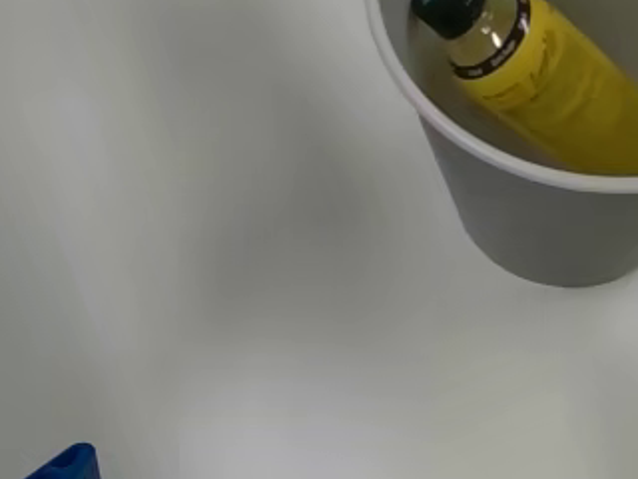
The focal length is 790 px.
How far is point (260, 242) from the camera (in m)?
0.56
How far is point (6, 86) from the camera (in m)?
0.63
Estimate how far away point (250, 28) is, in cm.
62.0
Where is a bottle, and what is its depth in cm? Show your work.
Location: (521, 58)
Edge pixels: (511, 127), (583, 34)
Size in the image = sqrt((583 - 511)^2 + (127 - 34)^2) = 118 px
True size ≈ 6.5 cm
Depth = focal length * true size / size in the image = 790 * 6.5 / 118 = 43.5 cm
